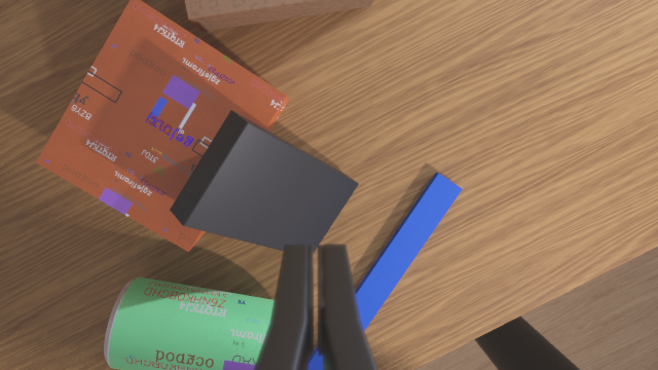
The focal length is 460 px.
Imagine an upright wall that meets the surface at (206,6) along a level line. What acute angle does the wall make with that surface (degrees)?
around 90 deg
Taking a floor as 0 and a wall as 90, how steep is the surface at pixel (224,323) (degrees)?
around 44 deg
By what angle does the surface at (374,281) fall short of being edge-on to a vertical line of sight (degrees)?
around 90 deg
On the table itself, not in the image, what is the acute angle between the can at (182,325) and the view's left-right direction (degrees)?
around 12 deg
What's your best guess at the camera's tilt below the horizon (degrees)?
around 81 deg
